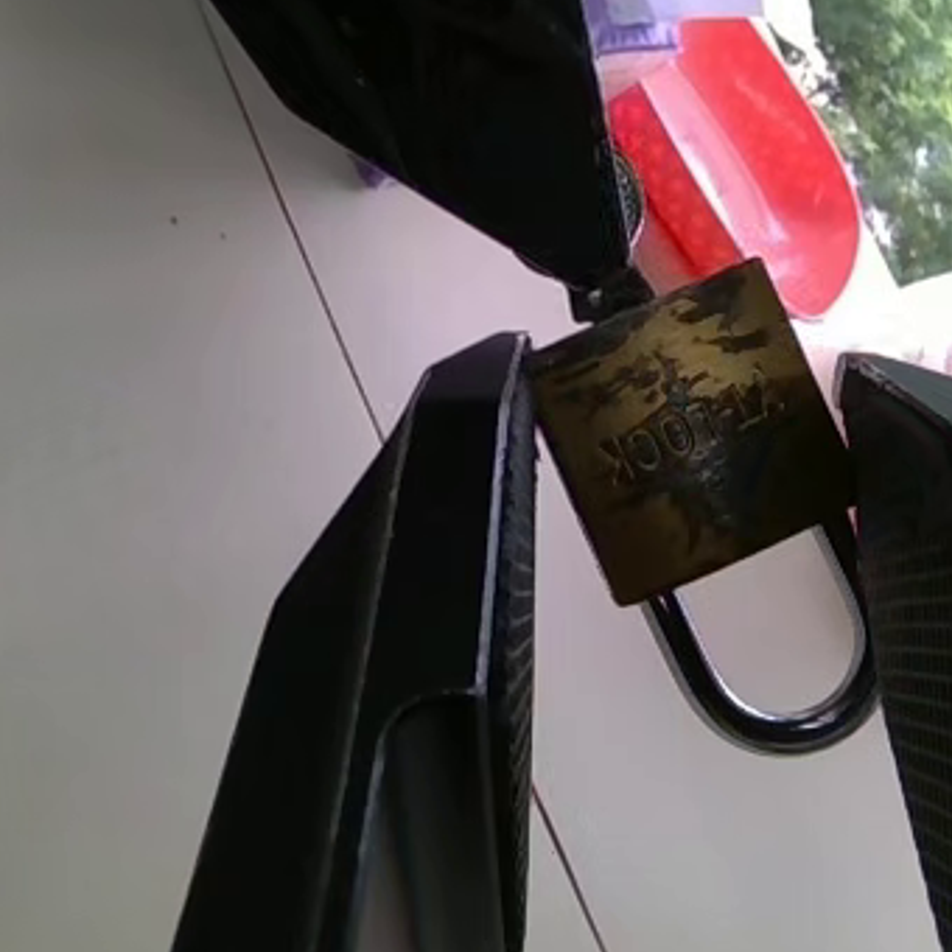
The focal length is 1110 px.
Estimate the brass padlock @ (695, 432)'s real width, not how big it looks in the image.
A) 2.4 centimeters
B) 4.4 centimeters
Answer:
A)
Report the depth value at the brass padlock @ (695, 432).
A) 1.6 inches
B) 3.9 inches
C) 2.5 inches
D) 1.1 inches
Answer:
B)
